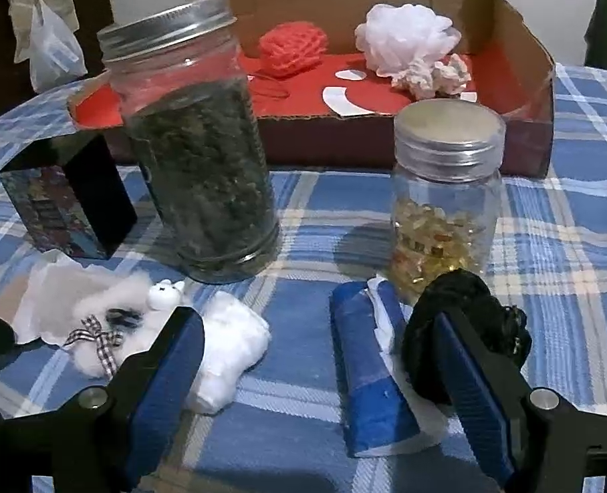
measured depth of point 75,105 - 28.9 centimetres
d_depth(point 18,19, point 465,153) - 85.4 centimetres
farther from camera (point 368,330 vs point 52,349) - point 52,349
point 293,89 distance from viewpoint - 37.1 centimetres
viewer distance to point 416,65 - 32.5 centimetres
